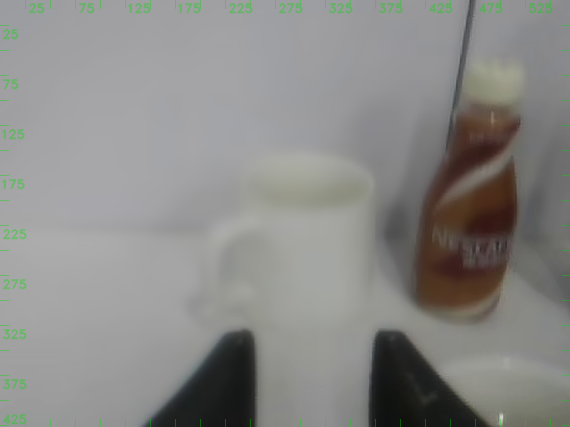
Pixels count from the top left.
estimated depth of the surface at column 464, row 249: 36 centimeters
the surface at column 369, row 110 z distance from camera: 44 centimeters
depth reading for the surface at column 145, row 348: 35 centimeters
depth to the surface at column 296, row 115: 44 centimeters
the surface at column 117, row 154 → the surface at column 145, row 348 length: 16 centimeters
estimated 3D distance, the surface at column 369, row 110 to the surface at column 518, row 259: 16 centimeters
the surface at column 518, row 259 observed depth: 46 centimeters
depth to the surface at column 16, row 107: 44 centimeters
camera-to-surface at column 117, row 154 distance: 45 centimeters
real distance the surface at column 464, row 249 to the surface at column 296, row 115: 16 centimeters
